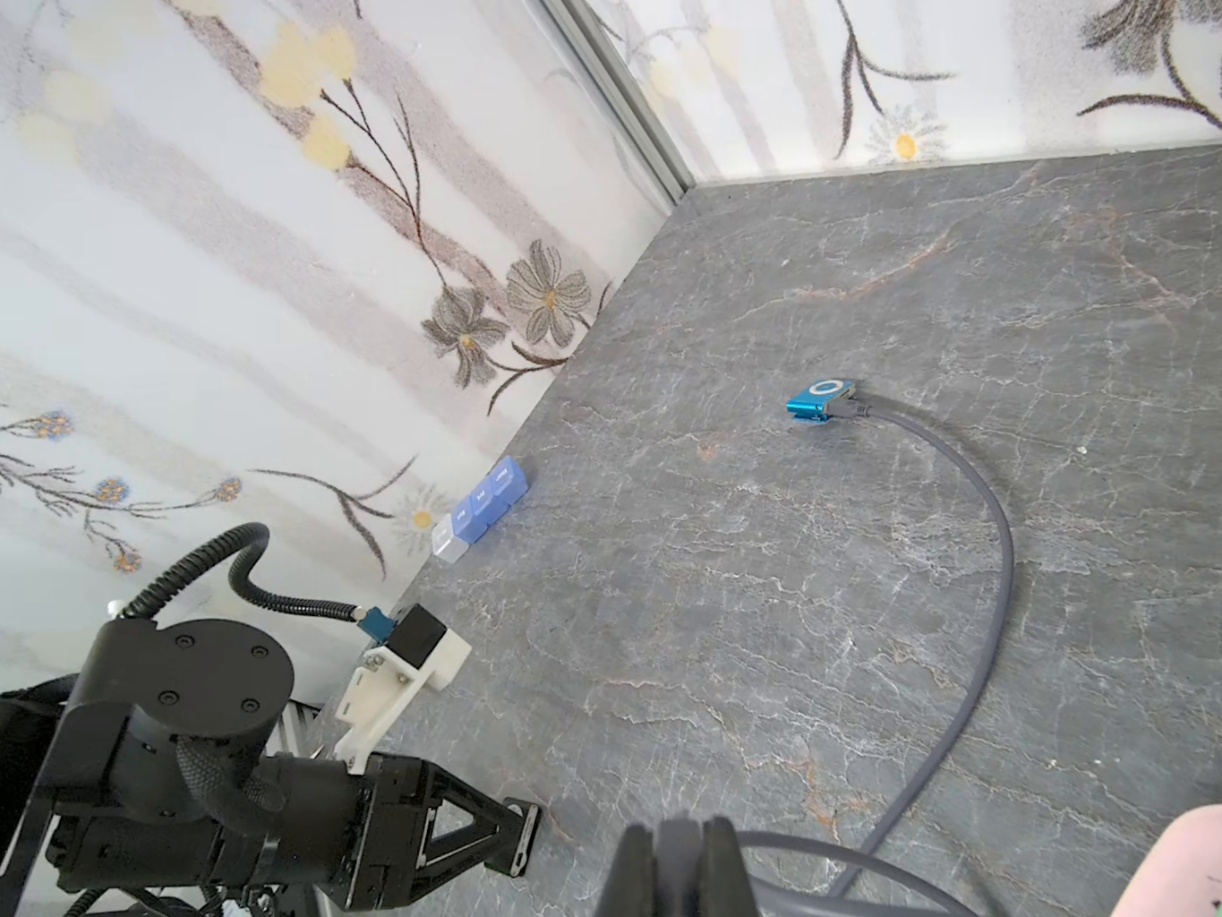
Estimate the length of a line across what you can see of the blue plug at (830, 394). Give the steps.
Actual size: about 4.2 cm
Edge pixels: (797, 418), (850, 381)
Apparent size = sqrt((850 - 797)^2 + (418 - 381)^2) = 65 px
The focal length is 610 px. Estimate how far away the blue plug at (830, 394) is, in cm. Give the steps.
Depth = focal length * actual size / apparent size = 610 * 4.2 / 65 = 39.4 cm
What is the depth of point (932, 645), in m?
0.306
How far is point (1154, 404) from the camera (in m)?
0.298
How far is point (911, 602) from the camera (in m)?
0.323
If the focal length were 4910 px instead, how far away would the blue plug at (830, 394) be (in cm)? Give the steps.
Depth = focal length * actual size / apparent size = 4910 * 4.2 / 65 = 317.3 cm
